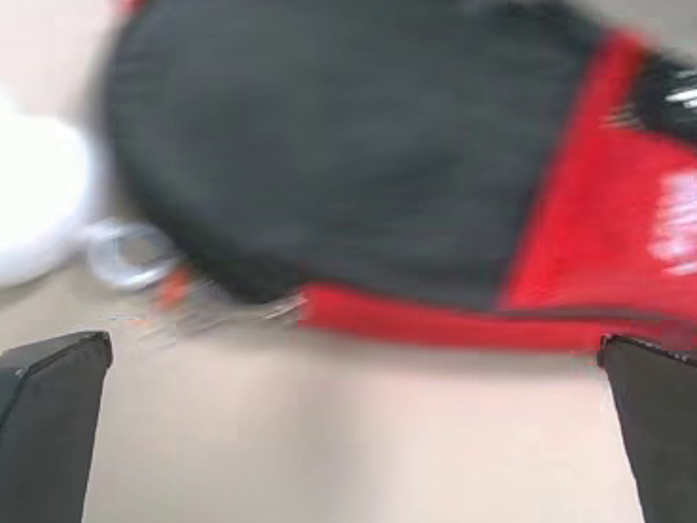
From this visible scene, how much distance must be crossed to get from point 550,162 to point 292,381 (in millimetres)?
94

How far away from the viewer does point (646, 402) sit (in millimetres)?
94

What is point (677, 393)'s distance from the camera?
88 millimetres

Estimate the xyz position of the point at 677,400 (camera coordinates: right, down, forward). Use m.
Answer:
(0.038, 0.016, 0.088)

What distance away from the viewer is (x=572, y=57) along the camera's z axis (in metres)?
0.233

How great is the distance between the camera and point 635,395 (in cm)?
9.8

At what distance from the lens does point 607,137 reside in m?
0.212

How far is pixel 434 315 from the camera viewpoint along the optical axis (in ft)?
0.573

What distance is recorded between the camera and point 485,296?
0.180 metres

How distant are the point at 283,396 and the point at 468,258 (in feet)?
0.186

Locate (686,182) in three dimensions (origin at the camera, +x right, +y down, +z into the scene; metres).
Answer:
(0.090, -0.021, 0.205)

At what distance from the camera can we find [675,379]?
0.088 metres

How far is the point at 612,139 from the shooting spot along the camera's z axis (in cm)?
21.2

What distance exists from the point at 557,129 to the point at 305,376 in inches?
4.02

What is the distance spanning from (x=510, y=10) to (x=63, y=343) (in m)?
0.195

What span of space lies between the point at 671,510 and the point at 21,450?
7.1 cm

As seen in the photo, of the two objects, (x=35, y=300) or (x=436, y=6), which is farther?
(x=436, y=6)

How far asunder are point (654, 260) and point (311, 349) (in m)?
0.089

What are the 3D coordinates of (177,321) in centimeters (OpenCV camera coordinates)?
(-4.1, 1.5, 17.8)
